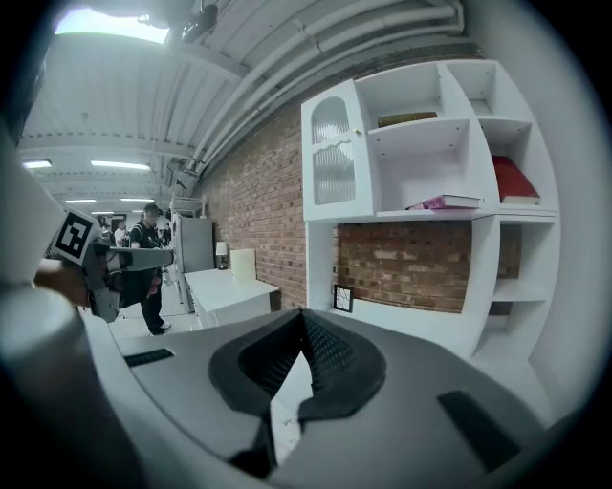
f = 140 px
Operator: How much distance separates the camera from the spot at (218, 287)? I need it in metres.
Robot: The z-distance from the camera to the spot at (218, 287) is 1.181 m.
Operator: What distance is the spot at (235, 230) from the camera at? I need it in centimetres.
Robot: The spot at (235, 230) has a depth from the camera of 172.7 cm.
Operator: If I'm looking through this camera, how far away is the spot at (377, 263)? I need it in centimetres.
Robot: The distance between the lens and the spot at (377, 263) is 74.8 cm.
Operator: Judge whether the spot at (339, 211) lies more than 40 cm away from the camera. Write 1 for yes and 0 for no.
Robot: 1
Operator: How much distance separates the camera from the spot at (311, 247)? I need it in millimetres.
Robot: The depth of the spot at (311, 247) is 665 mm.
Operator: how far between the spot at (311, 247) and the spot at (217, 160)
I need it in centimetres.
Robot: As the crow flies, the spot at (311, 247) to the spot at (217, 160) is 262.4 cm.
